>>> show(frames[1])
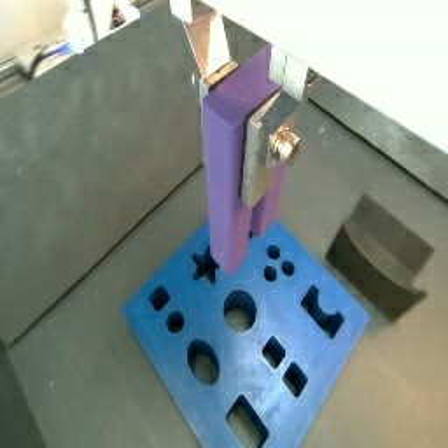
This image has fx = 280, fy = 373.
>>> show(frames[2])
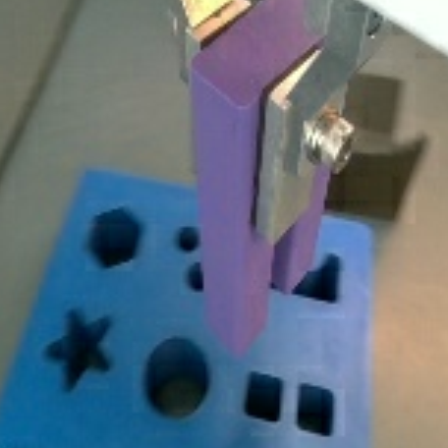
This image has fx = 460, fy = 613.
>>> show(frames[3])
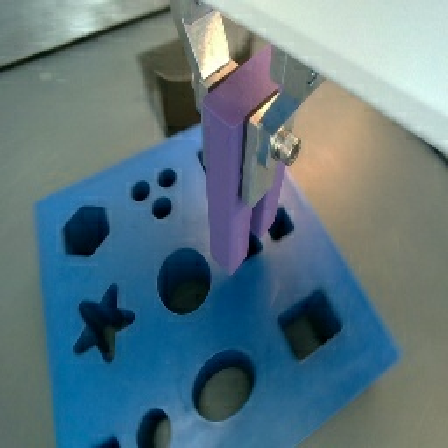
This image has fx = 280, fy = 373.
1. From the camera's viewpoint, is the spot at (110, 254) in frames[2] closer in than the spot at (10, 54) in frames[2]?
yes
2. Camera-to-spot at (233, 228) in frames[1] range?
Around 16.1 cm.
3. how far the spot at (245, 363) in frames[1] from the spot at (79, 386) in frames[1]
Roughly 22.1 cm.
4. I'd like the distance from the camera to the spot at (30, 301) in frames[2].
That's 37.0 cm.
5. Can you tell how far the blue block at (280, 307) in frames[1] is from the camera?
35.5 cm, roughly.
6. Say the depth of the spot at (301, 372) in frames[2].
It's 29.3 cm away.
